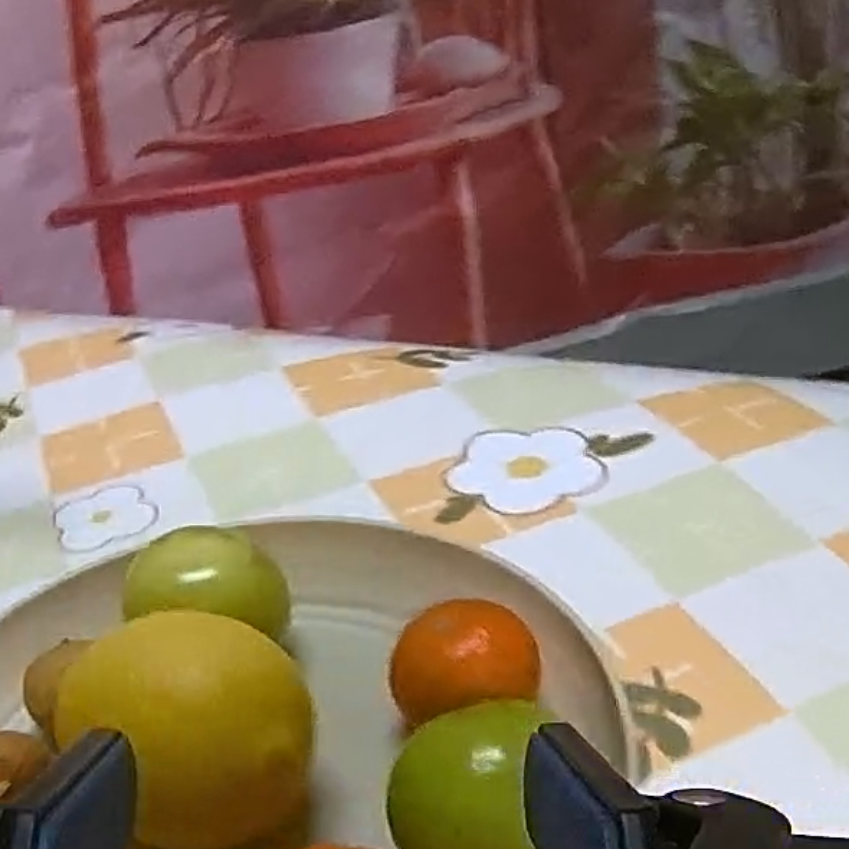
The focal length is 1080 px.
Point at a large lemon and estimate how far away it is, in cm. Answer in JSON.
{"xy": [207, 700], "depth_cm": 23.0}
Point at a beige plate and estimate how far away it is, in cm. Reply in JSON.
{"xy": [360, 577], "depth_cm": 31.7}
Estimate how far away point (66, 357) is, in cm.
53.0
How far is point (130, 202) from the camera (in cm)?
88.0
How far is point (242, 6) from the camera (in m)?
0.82
